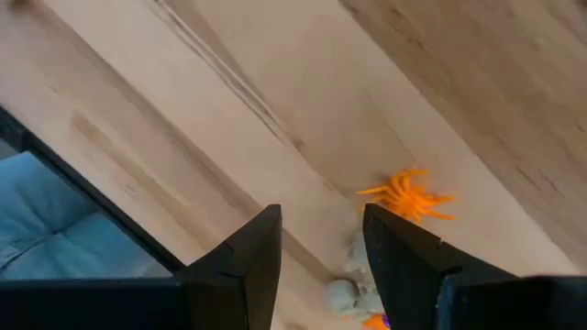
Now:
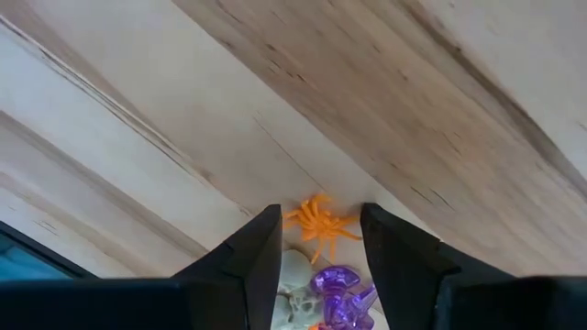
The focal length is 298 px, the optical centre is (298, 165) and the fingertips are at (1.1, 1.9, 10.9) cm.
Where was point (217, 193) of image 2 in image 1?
[304, 164]
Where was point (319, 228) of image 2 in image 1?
[408, 205]
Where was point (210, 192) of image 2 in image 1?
[297, 162]
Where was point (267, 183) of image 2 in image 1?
[361, 156]
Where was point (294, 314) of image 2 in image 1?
[362, 298]
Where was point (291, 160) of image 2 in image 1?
[392, 133]
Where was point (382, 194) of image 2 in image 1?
[482, 175]
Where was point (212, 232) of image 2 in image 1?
[292, 203]
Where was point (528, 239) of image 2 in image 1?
out of view
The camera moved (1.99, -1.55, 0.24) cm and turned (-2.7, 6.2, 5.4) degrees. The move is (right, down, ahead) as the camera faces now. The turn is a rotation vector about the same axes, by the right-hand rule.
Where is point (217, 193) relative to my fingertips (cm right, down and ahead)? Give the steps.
Same point in image 1: (304, 164)
Lens distortion: small
Without the rotation = (304, 164) rotated by (2.7, -6.2, -5.4) degrees = (271, 151)
Shift in x = 271 − 217 = 54 px
Pixels from centre = 271 − 298 = -27 px
Depth = (focal length × move right − pixels from centre × move ahead) ÷ shift = (298 × 1.99 − (-27) × 0.24) ÷ 54 = (593.02 − (-6.48)) ÷ 54 = 599.5 ÷ 54 = 11.1 cm
Right of the camera = (x − centre x) × depth ÷ focal length = (217 − 298) × 11.1 ÷ 298 = -3.0 cm
Down from the camera = (y − centre y) × depth ÷ focal length = (193 − 165) × 11.1 ÷ 298 = 1.0 cm
From the fingertips = (right, down, depth) − fingertips = (-3.0, 1.0, 11.1) − (1.1, 1.9, 10.9) = (-4.1, -0.9, 0.2) cm
Would closing now pinch that exact spot? maybe
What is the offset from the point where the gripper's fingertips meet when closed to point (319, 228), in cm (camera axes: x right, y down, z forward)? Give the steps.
Same point in image 1: (408, 205)
Lens distortion: small
Without the rotation = (408, 205) rotated by (2.7, -6.2, -5.4) degrees = (375, 181)
Shift in x = 375 − 319 = 56 px
Pixels from centre = 375 − 298 = 77 px
Depth = (focal length × move right − pixels from centre × move ahead) ÷ shift = (298 × 1.99 − 77 × 0.24) ÷ 56 = (593.02 − 18.48) ÷ 56 = 574.54 ÷ 56 = 10.3 cm
Right of the camera = (x − centre x) × depth ÷ focal length = (319 − 298) × 10.3 ÷ 298 = 0.7 cm
Down from the camera = (y − centre y) × depth ÷ focal length = (228 − 165) × 10.3 ÷ 298 = 2.2 cm
From the fingertips = (right, down, depth) − fingertips = (0.7, 2.2, 10.3) − (1.1, 1.9, 10.9) = (-0.4, 0.3, -0.6) cm
Would closing now pinch that exact spot? yes
